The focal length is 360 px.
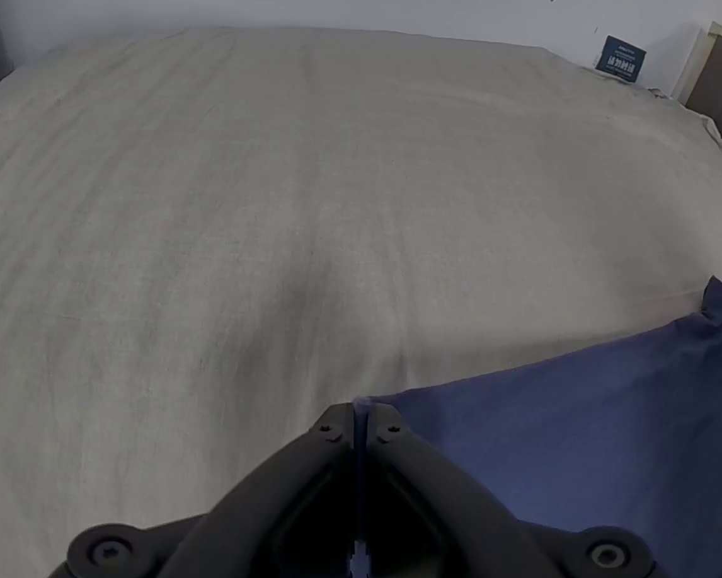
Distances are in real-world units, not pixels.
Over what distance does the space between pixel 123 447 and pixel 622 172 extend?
0.620 metres

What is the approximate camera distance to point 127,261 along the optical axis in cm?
24.4

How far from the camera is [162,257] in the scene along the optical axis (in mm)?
250

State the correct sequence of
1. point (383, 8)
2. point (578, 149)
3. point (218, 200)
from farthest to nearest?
1. point (383, 8)
2. point (578, 149)
3. point (218, 200)

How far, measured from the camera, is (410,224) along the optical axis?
0.972ft

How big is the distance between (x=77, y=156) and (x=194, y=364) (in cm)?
31.6

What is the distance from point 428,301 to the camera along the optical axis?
0.256 m

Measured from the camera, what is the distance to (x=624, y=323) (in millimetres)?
263

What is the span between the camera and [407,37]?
0.637m

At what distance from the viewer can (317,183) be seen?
1.027ft

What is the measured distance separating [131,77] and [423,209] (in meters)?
0.530

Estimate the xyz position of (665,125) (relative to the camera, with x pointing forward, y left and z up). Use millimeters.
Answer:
(551, -693, 346)

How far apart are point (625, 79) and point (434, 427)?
1.217 metres

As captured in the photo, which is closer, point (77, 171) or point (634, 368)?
point (634, 368)

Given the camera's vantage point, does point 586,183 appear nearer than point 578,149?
Yes

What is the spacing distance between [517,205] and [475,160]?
0.075 meters

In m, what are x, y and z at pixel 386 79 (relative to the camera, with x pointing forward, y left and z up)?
(0.466, -0.038, 0.308)

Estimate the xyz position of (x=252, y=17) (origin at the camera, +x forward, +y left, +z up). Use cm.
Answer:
(66.7, 26.6, 64.9)

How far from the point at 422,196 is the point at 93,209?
12.36 inches

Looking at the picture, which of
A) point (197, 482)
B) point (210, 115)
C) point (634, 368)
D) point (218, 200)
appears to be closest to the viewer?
point (197, 482)

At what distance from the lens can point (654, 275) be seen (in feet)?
0.977

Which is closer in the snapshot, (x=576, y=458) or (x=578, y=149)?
(x=576, y=458)

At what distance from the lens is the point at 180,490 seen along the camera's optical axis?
16.9cm
